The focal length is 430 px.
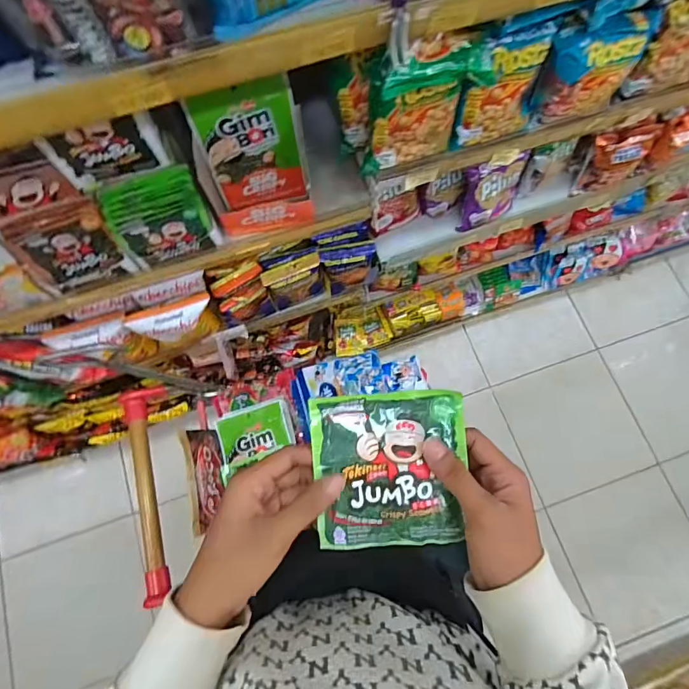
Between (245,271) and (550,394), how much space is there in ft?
3.908

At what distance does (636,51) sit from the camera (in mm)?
561

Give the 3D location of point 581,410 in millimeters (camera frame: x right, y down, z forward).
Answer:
(816, 227, 1492)

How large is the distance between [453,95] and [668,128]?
53.4cm

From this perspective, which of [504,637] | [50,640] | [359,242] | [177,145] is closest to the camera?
[504,637]

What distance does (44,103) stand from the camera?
38.5 centimetres

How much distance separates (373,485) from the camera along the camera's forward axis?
0.330 meters

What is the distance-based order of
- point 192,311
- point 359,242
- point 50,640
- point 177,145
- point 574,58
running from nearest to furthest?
point 574,58 → point 177,145 → point 192,311 → point 359,242 → point 50,640

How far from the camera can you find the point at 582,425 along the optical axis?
1484 mm

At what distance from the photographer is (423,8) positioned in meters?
0.406

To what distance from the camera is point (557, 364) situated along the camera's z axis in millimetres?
1529

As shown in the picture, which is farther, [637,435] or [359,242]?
[637,435]

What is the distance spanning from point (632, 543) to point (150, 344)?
1.517 meters

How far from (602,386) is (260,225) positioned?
132.5cm

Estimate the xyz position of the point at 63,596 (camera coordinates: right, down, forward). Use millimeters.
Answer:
(-872, 784, 1346)

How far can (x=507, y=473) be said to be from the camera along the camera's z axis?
32.5cm

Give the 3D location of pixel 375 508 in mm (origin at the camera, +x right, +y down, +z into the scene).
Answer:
(23, 125, 330)

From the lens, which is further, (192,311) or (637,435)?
(637,435)

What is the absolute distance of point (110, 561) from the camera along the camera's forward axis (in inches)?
55.24

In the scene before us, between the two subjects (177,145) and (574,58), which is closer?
(574,58)

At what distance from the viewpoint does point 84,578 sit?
1.374 m

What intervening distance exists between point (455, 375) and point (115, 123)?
3.854ft

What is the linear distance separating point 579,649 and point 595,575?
4.418ft
